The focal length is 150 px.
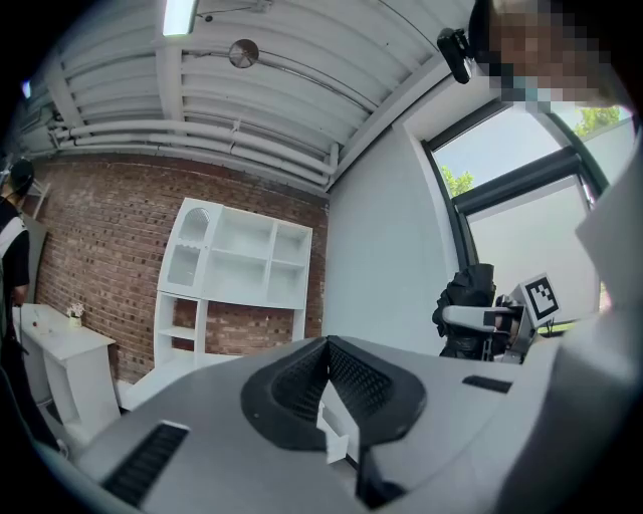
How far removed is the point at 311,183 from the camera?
1.569m

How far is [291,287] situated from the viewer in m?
1.310

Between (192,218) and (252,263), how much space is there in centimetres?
56.3

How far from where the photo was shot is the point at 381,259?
37.08 inches

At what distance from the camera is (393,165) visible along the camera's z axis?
0.946 metres

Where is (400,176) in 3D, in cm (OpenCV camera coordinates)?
(51.8, -55.0, 88.1)

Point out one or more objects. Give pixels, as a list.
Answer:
- umbrella [470, 288]

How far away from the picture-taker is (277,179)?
1.564 m

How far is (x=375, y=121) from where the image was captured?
97.7cm

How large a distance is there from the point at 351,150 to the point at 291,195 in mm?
791

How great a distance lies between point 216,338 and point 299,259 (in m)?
0.965

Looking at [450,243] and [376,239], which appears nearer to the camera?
[450,243]

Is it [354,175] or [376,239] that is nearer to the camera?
[376,239]

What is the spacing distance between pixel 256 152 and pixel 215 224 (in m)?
0.839

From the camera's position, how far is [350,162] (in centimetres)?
141.0

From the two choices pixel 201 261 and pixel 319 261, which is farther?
pixel 319 261

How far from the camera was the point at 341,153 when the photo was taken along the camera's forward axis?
1.481 m

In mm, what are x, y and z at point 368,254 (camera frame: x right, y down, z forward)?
(324, -25, 1061)
